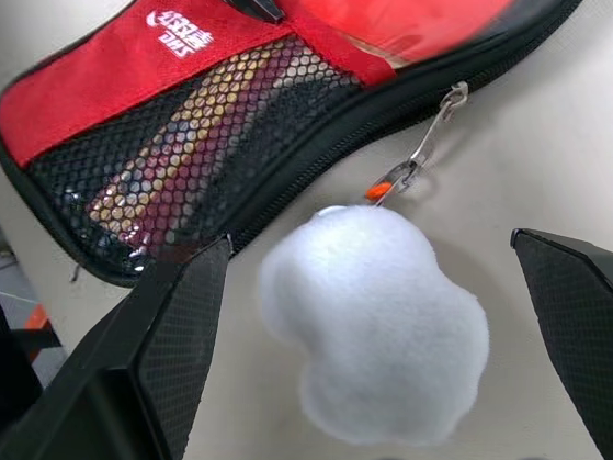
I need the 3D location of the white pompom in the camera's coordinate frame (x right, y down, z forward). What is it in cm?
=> (1.4, 2.8, 9.5)
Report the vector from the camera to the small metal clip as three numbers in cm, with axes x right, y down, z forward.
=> (2.5, -1.1, 14.7)
